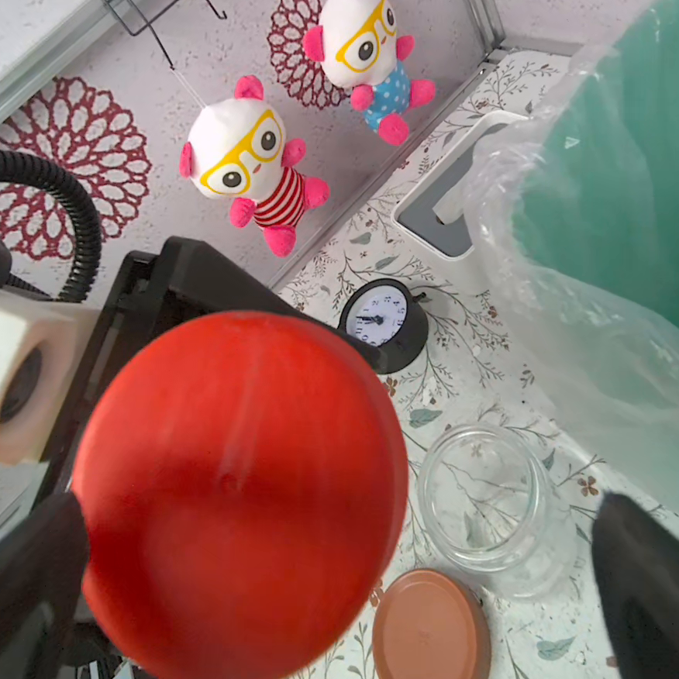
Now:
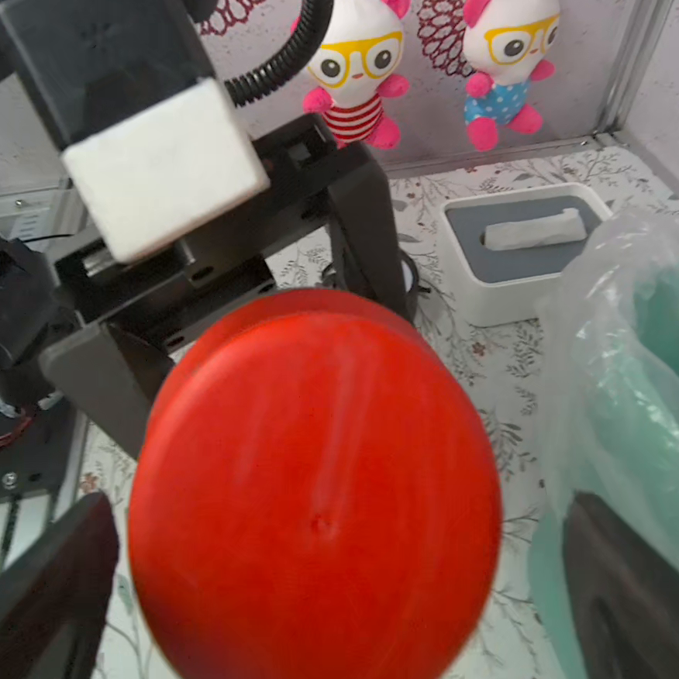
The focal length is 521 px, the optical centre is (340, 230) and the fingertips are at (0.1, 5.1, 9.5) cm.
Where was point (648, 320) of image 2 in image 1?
[537, 225]
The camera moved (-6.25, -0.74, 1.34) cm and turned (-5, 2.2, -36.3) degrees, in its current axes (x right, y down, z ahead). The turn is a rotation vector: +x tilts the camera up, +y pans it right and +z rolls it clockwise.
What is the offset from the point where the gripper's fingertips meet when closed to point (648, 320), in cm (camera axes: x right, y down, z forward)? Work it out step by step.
In image 1: (537, 225)
Lens distortion: small
Corrected for the turn = (537, 225) rotated by (5, -2.2, 36.3) degrees = (494, 292)
Parallax in x = 494 − 648 = -154 px
Pixels from centre = 494 − 340 = 154 px
Depth = (focal length × move right − pixels from centre × move ahead) ÷ parallax = (521 × (-6.25) − 154 × 1.34) ÷ (-154) = (-3256.25 − 206.36) ÷ (-154) = -3462.61 ÷ (-154) = 22.5 cm
Right of the camera ≈ 13.3 cm
Down from the camera ≈ 3.6 cm
Offset = (right, down, depth) − fingertips = (13.3, 3.6, 22.5) − (0.1, 5.1, 9.5) = (13.2, -1.5, 13.0) cm
Between the fingers? no
